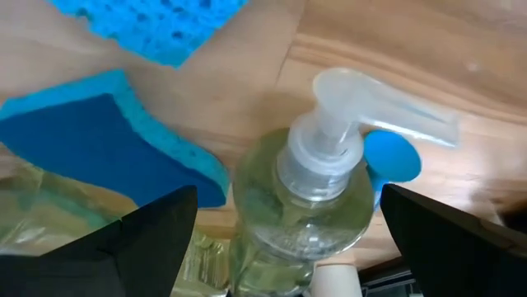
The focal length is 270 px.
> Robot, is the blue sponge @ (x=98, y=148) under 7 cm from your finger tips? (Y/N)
N.
